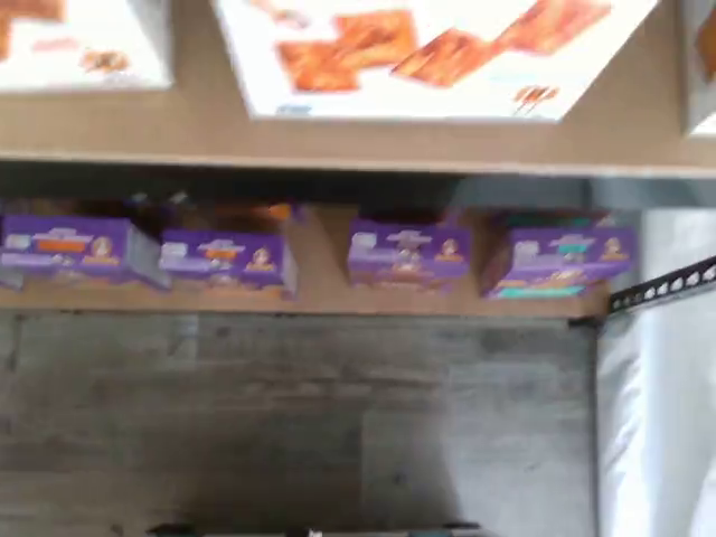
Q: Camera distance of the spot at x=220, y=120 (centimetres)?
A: 30.7 centimetres
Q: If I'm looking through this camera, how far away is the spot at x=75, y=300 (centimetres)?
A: 94.8 centimetres
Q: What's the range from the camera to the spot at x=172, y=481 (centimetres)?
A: 97.6 centimetres
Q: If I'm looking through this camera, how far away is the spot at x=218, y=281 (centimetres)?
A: 80.8 centimetres
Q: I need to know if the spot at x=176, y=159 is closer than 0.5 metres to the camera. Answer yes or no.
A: Yes
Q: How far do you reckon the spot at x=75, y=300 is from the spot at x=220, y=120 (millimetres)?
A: 733 millimetres
